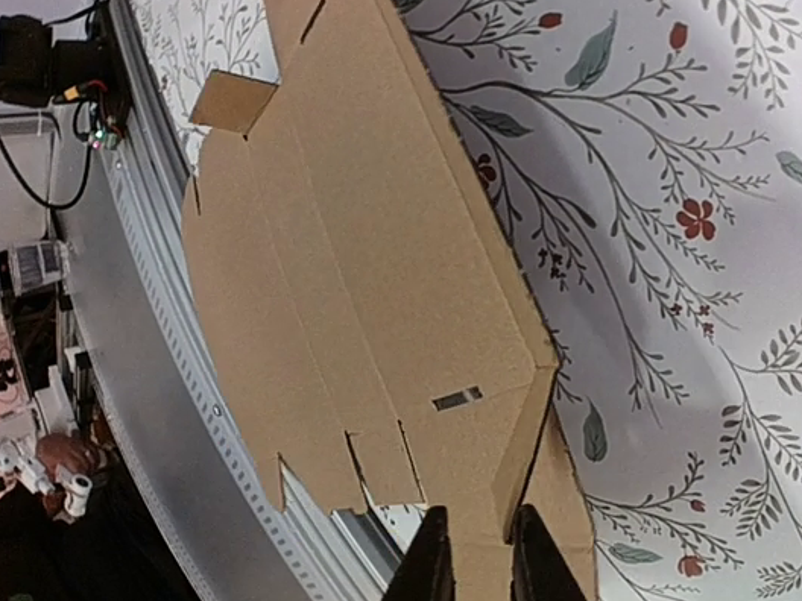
Along its own axes, the gripper should go toward the sheet at (700,91) by 7 cm to the right and 7 cm up.
The cardboard at (383,349) lies ahead of the gripper tips, along the gripper axis, by 13 cm.
Ignoring sideways offset, the sheet at (700,91) is ahead of the fingertips along the approach axis by 10 cm.
The off-center distance of the cardboard at (383,349) from the gripper centerline is 4 cm to the left.
